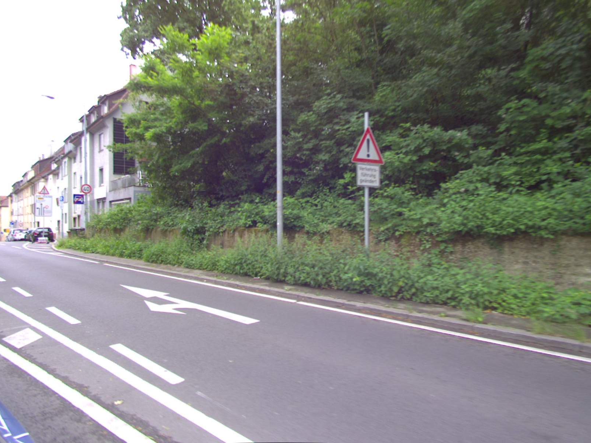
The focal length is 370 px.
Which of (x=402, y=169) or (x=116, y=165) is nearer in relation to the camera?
(x=402, y=169)

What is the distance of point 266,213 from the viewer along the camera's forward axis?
1072 cm

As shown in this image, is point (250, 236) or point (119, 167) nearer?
point (250, 236)

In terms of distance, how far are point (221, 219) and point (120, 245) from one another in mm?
6012

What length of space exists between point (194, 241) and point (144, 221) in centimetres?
462

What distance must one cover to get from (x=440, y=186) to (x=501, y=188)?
2.47 m

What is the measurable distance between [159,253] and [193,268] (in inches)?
87.7

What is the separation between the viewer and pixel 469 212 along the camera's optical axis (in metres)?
8.02

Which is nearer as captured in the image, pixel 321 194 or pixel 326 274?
pixel 326 274

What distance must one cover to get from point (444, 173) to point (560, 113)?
11.7 ft

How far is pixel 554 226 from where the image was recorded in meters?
6.13

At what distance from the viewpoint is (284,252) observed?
8.68m

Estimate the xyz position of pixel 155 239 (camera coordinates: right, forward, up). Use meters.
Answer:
(-5.92, 15.38, -0.72)

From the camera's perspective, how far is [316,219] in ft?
31.3

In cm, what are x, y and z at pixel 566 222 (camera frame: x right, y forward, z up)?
(438, 612, -1)

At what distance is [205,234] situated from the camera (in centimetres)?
1281

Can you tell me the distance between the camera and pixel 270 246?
28.7 ft

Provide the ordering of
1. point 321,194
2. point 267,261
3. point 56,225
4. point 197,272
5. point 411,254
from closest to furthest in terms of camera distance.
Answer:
point 411,254
point 267,261
point 197,272
point 321,194
point 56,225

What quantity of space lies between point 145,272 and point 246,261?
3.67 metres

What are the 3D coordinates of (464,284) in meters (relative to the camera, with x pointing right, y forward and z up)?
(2.93, 6.50, -1.06)

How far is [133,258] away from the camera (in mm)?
14575

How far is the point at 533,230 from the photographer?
6.33m

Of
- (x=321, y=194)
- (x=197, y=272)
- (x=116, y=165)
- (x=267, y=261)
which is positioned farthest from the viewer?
(x=116, y=165)
